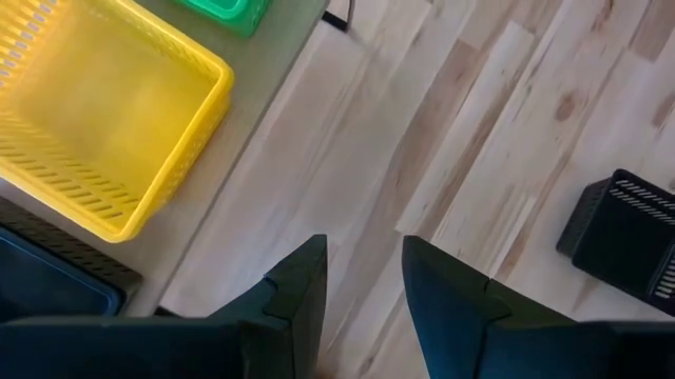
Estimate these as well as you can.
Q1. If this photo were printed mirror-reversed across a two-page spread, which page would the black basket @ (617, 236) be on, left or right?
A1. left

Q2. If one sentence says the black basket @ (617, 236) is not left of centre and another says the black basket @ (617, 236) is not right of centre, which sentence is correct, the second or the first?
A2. the first

